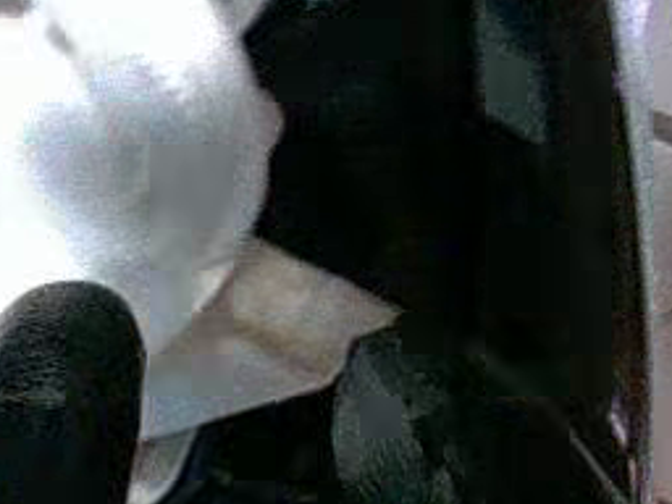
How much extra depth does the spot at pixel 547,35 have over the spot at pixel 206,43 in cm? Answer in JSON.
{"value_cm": 7.3}
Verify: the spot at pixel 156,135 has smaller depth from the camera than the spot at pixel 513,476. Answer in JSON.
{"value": false}
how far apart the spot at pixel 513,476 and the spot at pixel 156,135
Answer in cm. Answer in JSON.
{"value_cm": 11.2}
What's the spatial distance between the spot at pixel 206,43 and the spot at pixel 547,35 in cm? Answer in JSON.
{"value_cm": 10.0}
